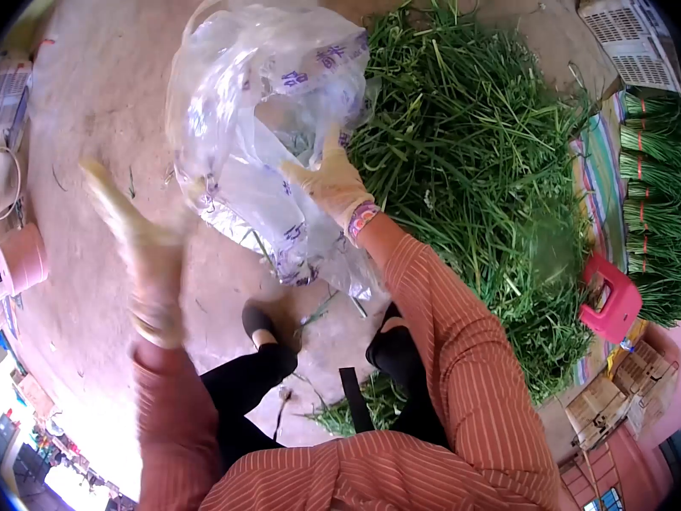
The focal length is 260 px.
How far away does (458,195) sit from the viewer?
0.544 m

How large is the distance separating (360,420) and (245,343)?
0.520 metres

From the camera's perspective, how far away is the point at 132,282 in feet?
0.559

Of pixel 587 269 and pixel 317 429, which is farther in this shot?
pixel 317 429

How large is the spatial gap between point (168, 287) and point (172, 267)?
17 mm

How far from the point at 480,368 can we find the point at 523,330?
0.726 metres

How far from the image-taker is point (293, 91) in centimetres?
33.6

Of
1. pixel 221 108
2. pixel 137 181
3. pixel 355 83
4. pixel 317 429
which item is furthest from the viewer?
pixel 317 429

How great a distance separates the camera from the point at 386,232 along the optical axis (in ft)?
0.975

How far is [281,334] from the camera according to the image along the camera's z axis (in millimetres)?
700

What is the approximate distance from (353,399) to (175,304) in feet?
0.987

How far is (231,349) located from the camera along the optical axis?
763mm

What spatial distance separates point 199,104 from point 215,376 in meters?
0.491

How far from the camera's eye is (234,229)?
0.555 metres

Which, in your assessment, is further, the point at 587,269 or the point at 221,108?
the point at 587,269

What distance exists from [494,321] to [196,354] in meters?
0.909

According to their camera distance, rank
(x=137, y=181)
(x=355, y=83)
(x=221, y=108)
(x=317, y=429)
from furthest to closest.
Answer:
(x=317, y=429) > (x=137, y=181) > (x=355, y=83) > (x=221, y=108)

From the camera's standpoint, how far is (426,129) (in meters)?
0.471

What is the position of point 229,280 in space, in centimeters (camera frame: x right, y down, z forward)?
(-31.0, 6.9, 68.0)

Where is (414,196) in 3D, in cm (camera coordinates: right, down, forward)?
(16.9, -13.4, 57.0)

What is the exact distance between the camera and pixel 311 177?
12.39 inches

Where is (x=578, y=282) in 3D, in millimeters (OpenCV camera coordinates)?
(804, 87, 601)
